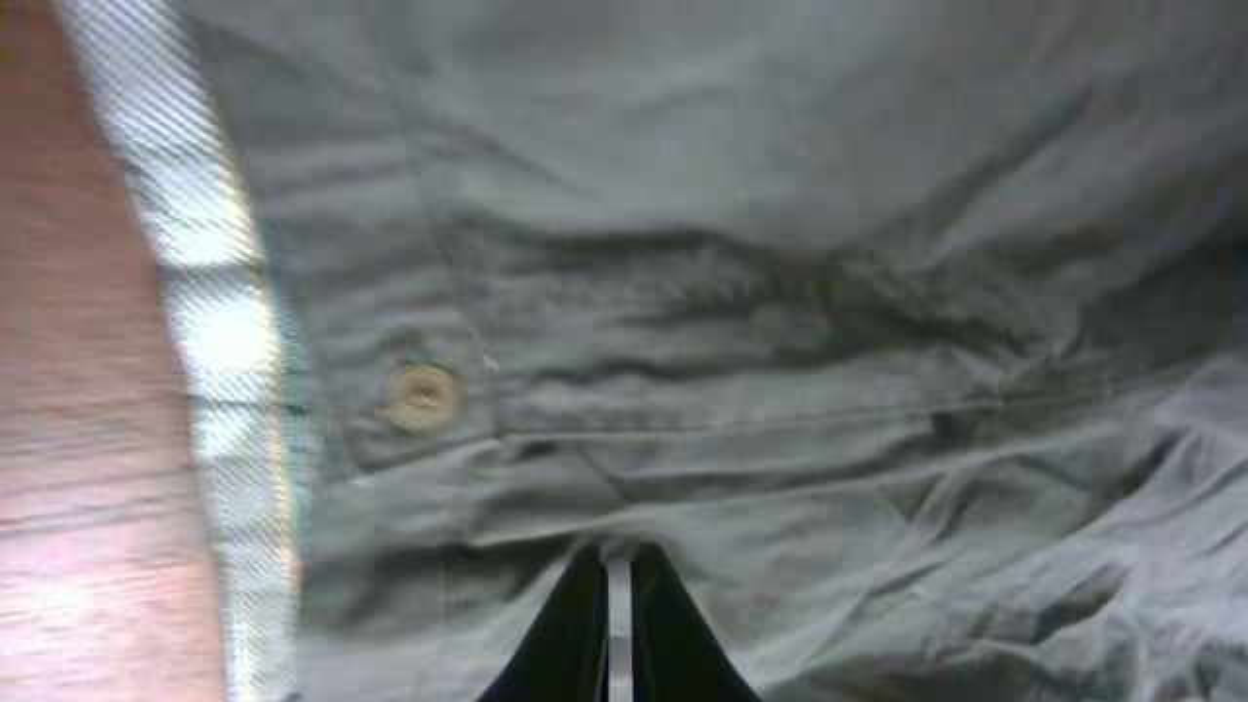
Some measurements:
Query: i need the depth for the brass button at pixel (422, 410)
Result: 17.1 cm
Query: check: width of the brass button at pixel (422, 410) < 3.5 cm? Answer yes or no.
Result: Yes
